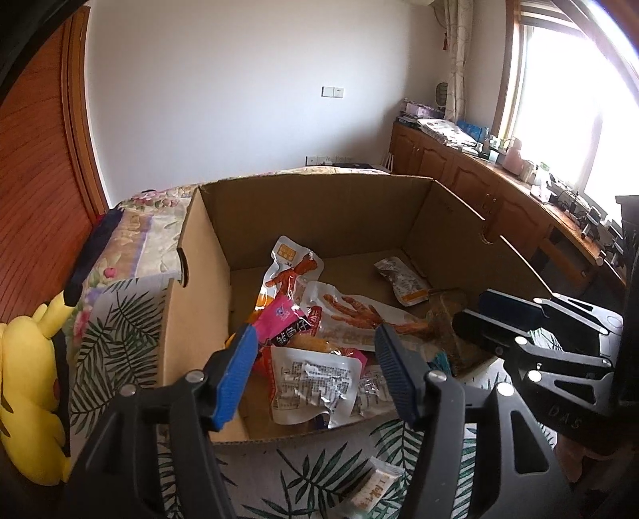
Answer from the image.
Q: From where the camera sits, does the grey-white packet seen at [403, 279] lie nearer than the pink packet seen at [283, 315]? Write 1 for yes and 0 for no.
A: 0
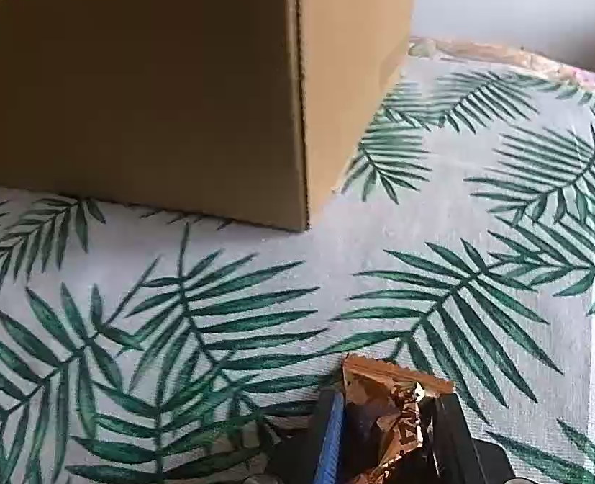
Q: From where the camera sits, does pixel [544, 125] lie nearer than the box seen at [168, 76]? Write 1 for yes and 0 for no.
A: 0
